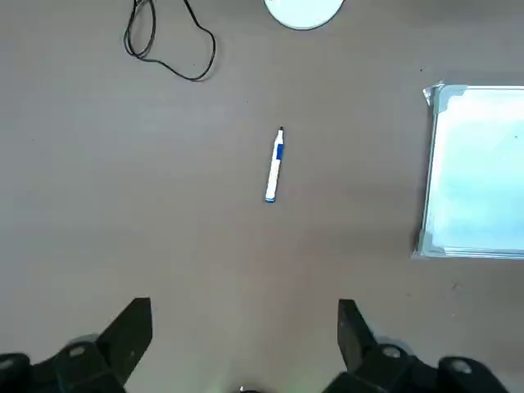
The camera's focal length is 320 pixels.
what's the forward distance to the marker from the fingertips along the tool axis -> 42.3 cm
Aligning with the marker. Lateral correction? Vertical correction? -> right 2.1 cm and up 5.9 cm
